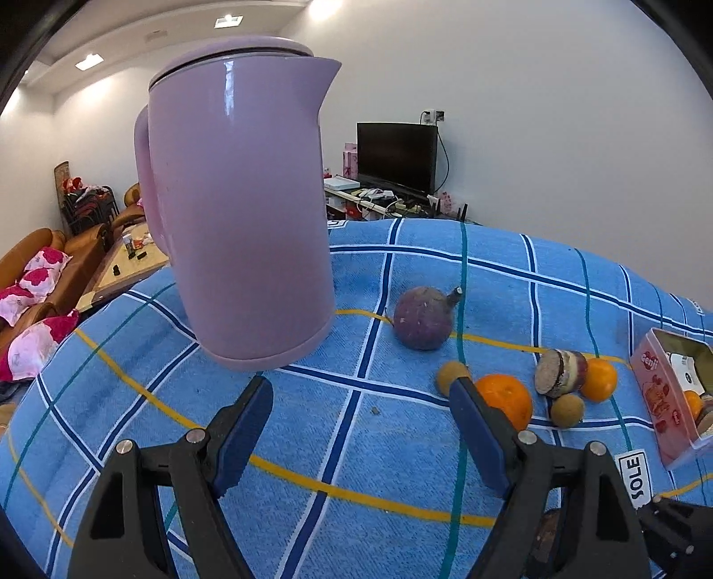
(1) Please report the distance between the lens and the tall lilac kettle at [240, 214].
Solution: 139 millimeters
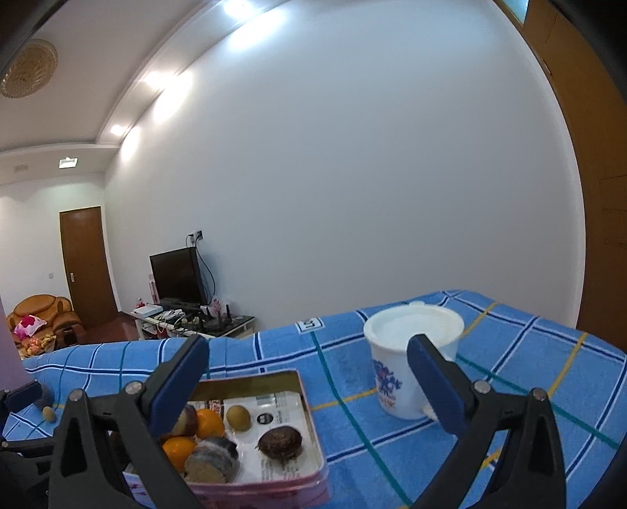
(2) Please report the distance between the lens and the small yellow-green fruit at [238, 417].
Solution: 208 millimeters
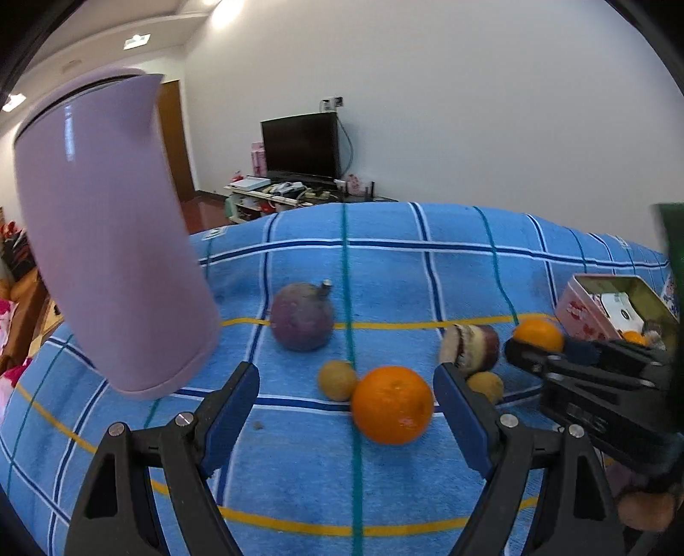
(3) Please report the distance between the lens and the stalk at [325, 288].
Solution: 179 millimeters
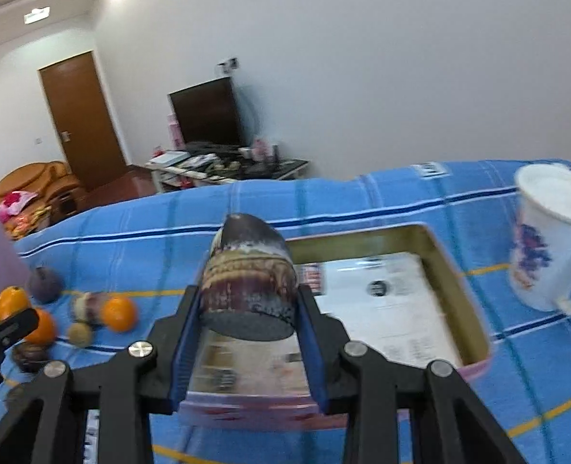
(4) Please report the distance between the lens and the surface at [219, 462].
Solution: 138 millimeters
